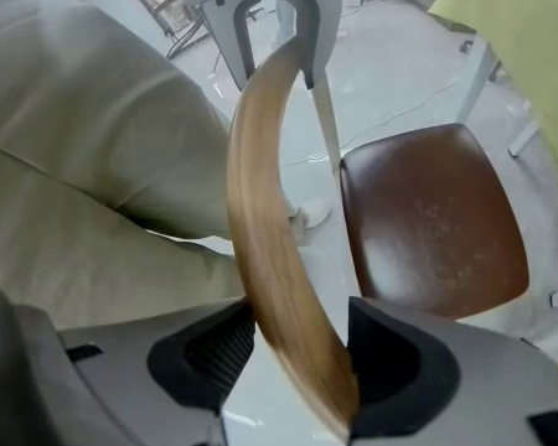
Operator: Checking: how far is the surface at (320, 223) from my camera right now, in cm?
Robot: 79.9
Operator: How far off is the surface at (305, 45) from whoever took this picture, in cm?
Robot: 11.8
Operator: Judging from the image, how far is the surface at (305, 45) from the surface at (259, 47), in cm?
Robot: 240.9
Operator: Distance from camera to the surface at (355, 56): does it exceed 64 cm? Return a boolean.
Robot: true
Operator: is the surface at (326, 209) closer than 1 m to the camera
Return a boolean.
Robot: true
